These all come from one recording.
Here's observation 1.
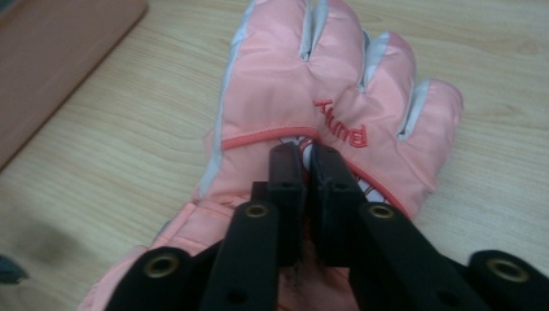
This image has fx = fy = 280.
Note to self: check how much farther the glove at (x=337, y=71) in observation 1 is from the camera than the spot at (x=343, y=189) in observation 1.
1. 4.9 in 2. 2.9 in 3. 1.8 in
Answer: 3
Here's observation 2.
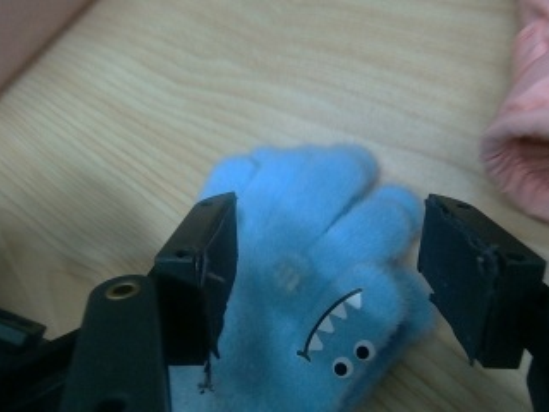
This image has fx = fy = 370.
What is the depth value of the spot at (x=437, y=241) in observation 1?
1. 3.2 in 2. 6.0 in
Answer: 2
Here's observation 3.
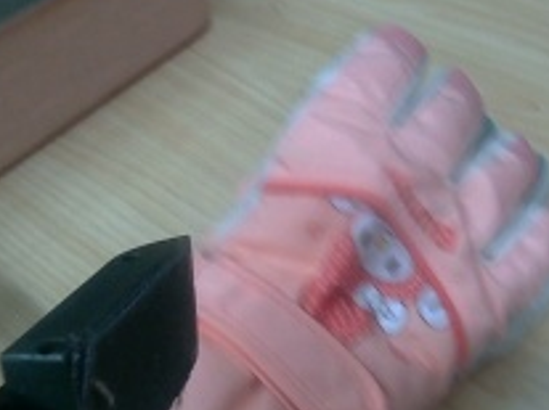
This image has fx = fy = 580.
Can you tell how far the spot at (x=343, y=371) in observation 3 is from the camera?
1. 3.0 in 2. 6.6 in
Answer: 2
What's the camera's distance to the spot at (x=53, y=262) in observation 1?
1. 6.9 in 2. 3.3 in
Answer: 1
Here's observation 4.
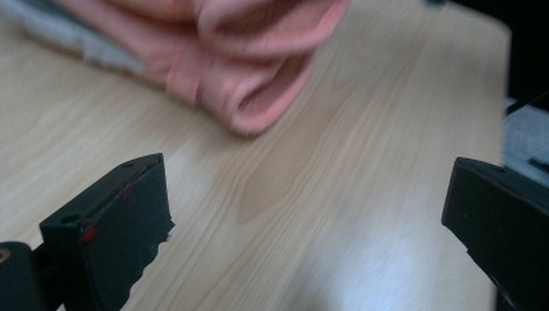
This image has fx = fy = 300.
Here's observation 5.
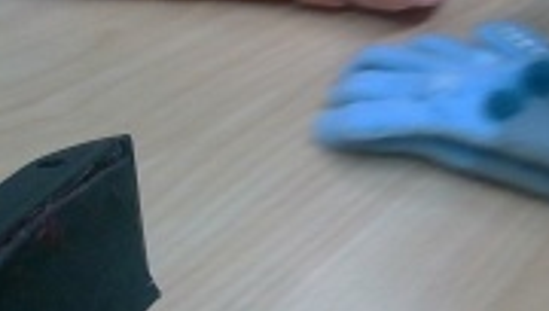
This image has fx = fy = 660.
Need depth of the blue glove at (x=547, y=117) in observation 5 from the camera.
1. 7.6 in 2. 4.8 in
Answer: 1
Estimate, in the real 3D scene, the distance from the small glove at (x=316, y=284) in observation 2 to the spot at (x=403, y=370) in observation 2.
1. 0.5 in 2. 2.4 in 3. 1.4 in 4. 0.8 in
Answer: 3
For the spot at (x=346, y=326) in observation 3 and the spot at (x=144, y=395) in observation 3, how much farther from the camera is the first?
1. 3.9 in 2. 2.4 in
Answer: 1
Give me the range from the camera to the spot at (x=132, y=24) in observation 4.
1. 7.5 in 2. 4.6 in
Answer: 1
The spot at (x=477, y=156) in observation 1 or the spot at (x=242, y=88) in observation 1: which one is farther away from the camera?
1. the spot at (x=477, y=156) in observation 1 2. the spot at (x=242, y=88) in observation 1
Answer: 1
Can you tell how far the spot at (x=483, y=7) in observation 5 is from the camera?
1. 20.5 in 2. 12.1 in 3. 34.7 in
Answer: 2
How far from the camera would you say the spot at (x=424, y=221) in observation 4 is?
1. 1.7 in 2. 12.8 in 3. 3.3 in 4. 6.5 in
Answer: 4
